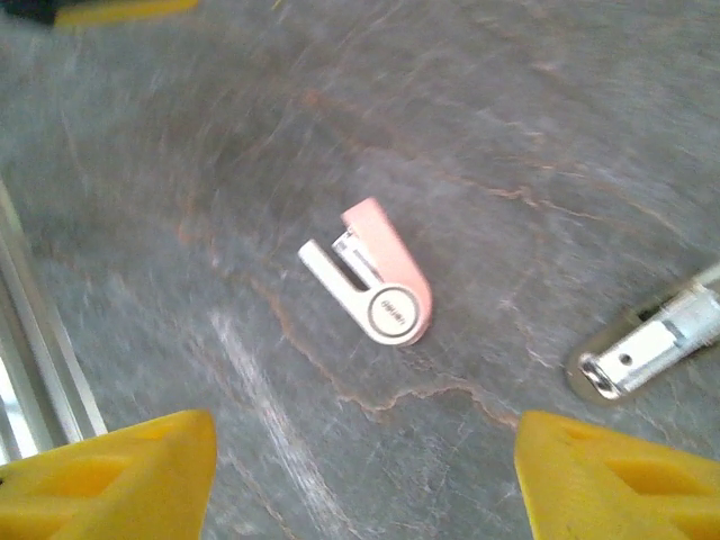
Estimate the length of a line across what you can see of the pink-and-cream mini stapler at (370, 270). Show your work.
Physical size ≈ 5.6 cm
Endpoints: (342, 235), (422, 334)
Apparent size = √((422 − 342)² + (334 − 235)²) = 127 px
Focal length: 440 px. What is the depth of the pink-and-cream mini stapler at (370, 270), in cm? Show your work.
Depth = focal length × physical size / apparent size = 440 × 5.6 / 127 = 19.4 cm
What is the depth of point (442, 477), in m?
0.190
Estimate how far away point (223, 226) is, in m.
0.236
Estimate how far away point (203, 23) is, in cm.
26.7
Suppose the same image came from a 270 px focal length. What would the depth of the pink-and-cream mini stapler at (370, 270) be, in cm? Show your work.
Depth = focal length × physical size / apparent size = 270 × 5.6 / 127 = 11.9 cm
